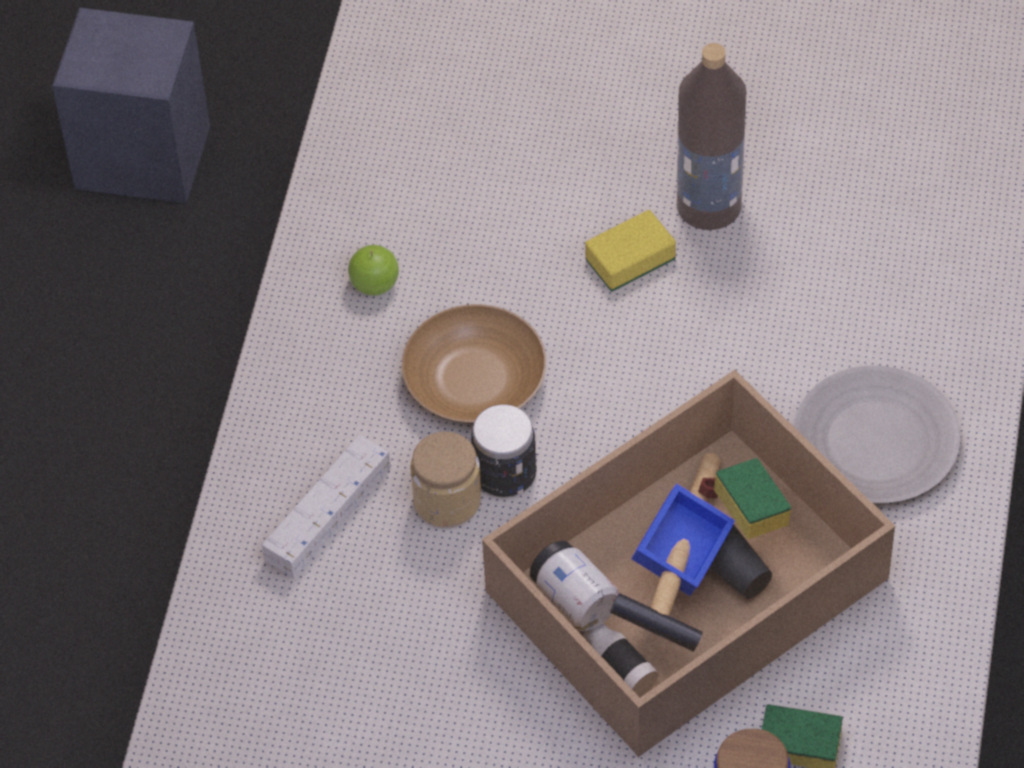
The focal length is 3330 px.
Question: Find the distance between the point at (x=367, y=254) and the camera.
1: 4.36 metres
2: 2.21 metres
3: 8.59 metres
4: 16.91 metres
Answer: 1: 4.36 metres

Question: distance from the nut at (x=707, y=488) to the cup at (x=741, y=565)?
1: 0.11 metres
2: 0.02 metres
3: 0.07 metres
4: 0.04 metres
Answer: 1: 0.11 metres

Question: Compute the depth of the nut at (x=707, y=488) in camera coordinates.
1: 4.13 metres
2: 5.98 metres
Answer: 1: 4.13 metres

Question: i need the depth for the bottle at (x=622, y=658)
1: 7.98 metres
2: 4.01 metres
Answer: 2: 4.01 metres

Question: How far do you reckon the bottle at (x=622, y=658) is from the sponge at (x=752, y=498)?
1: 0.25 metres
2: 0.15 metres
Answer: 1: 0.25 metres

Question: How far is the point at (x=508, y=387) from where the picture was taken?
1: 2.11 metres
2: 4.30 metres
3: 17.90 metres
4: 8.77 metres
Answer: 2: 4.30 metres

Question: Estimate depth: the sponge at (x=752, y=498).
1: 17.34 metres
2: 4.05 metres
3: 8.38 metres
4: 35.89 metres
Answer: 2: 4.05 metres

